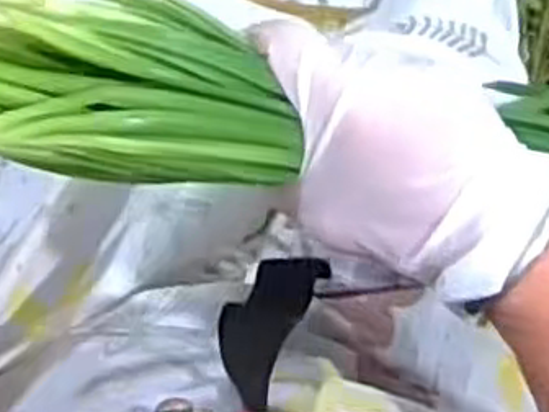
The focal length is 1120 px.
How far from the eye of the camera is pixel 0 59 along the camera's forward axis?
367 mm

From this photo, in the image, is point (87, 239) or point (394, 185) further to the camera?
point (87, 239)

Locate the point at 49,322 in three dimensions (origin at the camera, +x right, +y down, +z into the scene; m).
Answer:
(-0.105, 0.055, 0.531)

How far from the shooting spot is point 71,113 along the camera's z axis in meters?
0.352

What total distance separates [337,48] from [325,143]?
3.6 cm

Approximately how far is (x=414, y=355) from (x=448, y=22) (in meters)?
0.179

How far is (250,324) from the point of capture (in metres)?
0.452

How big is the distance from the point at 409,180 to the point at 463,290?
0.139 ft

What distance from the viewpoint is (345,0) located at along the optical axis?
62.8 cm

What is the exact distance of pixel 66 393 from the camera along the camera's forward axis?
17.93 inches

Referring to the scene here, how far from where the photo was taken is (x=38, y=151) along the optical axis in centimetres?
35.5

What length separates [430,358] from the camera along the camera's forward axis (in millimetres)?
561

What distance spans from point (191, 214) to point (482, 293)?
0.692 ft

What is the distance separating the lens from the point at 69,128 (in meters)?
0.355

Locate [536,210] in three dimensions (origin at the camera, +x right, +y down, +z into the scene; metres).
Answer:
(0.092, 0.001, 0.394)

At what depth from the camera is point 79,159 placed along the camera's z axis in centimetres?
36.5

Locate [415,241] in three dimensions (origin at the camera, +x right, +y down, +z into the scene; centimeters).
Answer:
(4.9, 1.2, 39.3)

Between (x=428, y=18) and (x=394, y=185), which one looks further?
(x=428, y=18)

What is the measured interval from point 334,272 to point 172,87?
24.1 cm

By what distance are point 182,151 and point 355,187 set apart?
62 millimetres

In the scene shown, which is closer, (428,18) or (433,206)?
(433,206)
